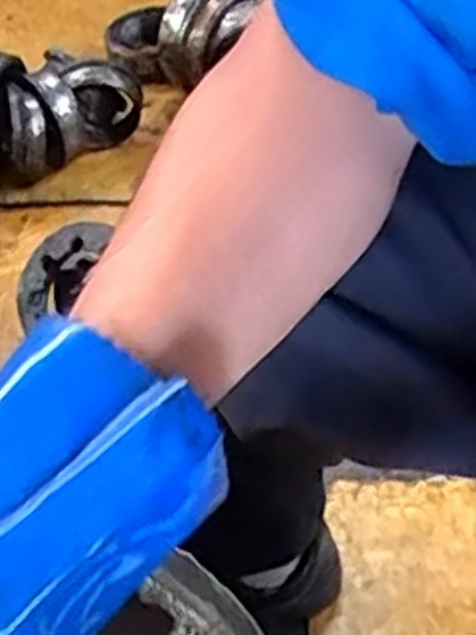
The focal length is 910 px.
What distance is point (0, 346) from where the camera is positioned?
3.732 ft

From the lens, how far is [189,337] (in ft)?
1.114

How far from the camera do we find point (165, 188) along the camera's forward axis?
0.362m

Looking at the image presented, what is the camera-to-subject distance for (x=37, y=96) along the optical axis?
130.6cm

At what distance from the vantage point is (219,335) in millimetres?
350

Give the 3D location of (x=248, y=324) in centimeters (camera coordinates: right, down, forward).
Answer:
(0.4, 0.3, 36.0)

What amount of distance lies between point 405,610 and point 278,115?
2.018 feet

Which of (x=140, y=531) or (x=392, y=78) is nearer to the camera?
(x=140, y=531)

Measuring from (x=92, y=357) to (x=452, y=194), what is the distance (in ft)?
0.692

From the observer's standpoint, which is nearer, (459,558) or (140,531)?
(140,531)

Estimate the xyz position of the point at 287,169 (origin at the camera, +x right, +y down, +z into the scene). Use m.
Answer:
(0.019, -0.058, 0.355)

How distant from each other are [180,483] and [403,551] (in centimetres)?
62.2

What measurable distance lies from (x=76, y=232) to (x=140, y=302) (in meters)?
0.757

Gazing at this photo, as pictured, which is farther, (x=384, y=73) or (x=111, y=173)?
(x=111, y=173)

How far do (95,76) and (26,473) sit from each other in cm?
110.8

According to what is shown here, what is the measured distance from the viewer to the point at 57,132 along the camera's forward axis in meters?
1.314

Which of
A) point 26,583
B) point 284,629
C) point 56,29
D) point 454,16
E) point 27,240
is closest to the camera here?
point 26,583

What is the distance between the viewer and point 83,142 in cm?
136.0

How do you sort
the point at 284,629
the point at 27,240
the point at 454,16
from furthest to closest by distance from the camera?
1. the point at 27,240
2. the point at 284,629
3. the point at 454,16

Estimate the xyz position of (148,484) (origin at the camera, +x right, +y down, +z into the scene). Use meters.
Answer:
(-0.030, 0.055, 0.299)

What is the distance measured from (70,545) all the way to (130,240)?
12.2 centimetres

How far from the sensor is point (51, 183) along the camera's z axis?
4.448 feet

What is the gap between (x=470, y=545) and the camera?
2.884 ft
